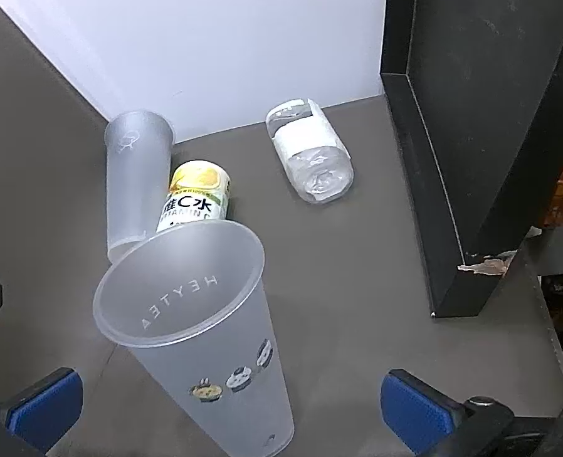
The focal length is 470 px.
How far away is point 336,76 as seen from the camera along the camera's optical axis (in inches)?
21.61

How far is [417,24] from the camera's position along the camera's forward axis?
465 mm

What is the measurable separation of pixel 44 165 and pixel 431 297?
1.257 feet

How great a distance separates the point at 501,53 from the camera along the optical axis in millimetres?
273

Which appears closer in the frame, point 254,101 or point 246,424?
point 246,424

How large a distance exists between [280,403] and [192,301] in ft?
0.259

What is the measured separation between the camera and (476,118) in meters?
0.325

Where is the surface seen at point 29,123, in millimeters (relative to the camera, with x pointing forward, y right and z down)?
(423, -255, -114)

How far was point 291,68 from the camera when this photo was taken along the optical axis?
1.787 feet

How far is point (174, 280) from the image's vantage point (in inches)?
9.40

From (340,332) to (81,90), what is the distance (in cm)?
46.9

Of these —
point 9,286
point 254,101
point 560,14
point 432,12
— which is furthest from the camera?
point 254,101

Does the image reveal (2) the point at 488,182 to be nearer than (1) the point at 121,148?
Yes

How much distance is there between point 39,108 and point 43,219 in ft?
0.421

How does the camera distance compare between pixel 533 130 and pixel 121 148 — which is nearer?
pixel 533 130

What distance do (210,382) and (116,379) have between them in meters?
0.190

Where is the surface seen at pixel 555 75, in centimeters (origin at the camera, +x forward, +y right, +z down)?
(17.3, 12.1, -6.9)

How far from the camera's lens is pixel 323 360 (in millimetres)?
329

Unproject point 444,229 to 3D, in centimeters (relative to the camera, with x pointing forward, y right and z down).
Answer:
(37.0, 13.5, -0.1)

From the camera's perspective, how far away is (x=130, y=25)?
1.661 ft

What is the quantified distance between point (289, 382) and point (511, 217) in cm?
18.9

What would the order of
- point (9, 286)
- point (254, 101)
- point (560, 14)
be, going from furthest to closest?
point (254, 101) → point (9, 286) → point (560, 14)

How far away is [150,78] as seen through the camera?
56.0 centimetres
